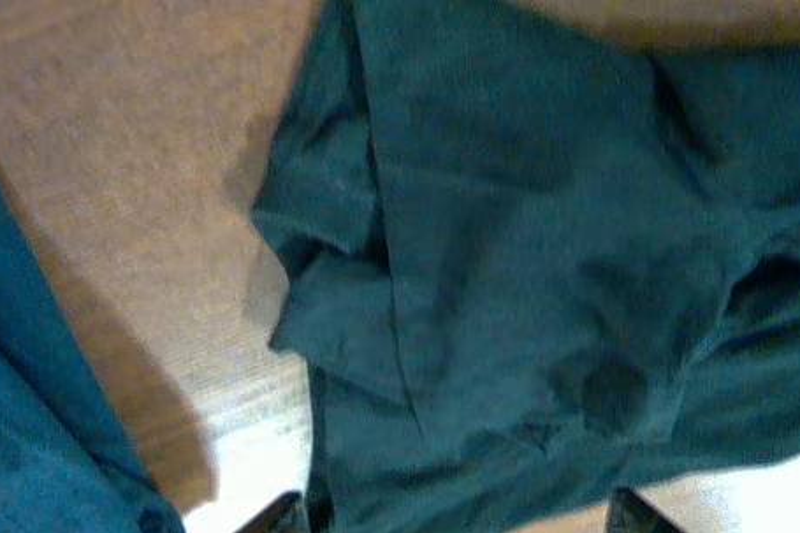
Give the distance from the end effector fingertips to the cloth at x=654, y=266. (in centimetres) Roughly is fine. Leave out the unit.
15
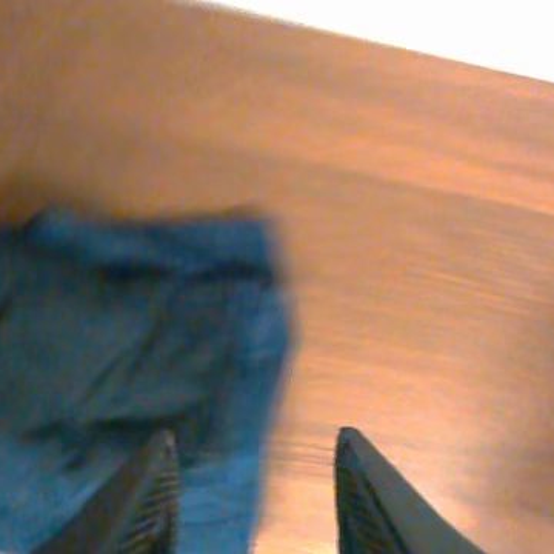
Give the distance from the end effector fingertips to the navy garment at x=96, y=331. (in centimetres) Roughly is fine. Leave out the unit.
29
